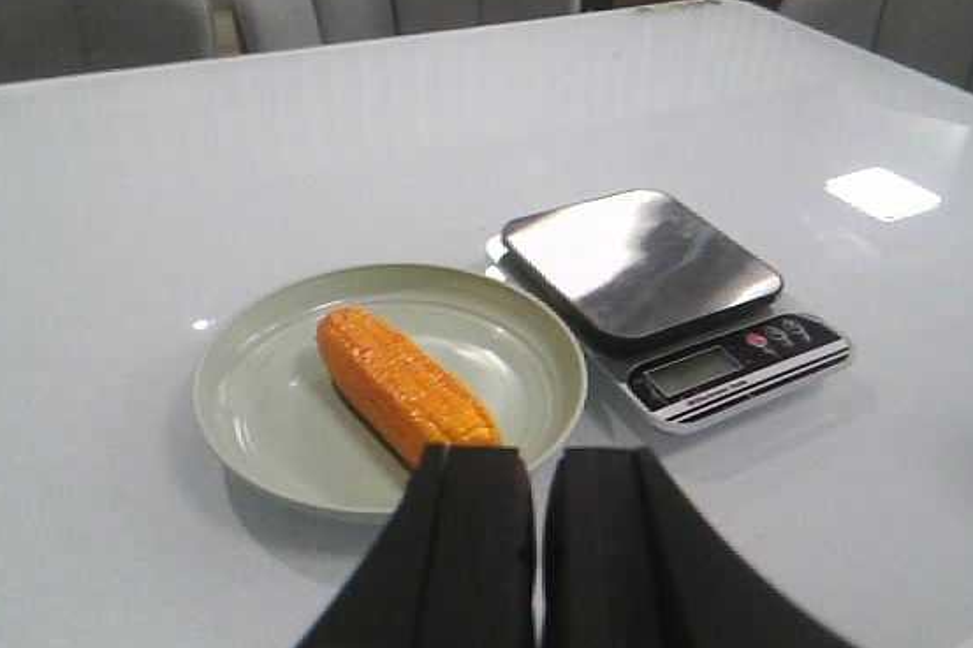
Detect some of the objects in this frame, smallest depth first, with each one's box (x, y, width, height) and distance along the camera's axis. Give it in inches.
1. light green plate: [194, 264, 392, 255], 17.6 in
2. digital kitchen scale: [498, 190, 354, 243], 19.5 in

